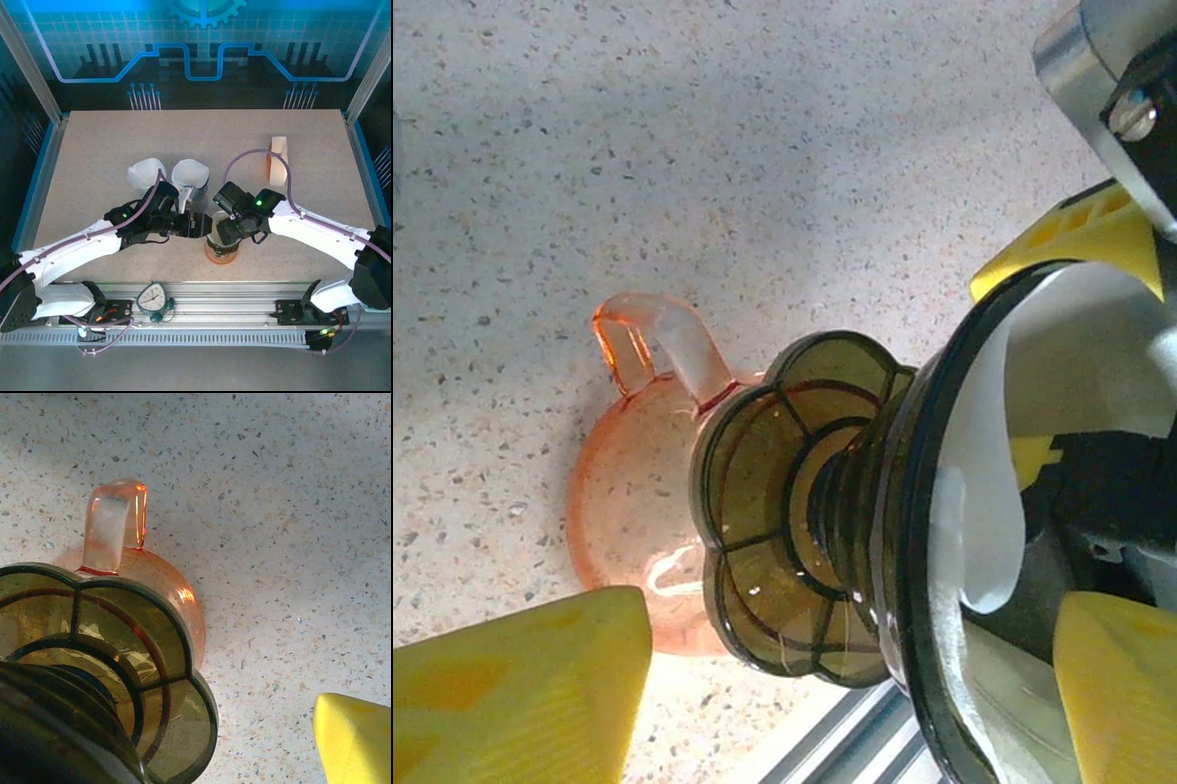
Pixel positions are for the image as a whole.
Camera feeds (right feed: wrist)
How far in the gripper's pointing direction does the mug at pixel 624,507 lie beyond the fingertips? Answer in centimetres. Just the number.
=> 11.1
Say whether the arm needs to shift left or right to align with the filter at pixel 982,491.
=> right
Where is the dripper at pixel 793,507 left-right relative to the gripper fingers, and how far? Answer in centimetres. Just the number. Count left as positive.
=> +1.5
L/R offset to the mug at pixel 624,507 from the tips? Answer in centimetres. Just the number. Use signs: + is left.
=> +8.0
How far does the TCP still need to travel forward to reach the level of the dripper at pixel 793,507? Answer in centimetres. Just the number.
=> 6.4
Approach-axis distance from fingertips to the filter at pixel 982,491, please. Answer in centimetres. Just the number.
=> 1.2
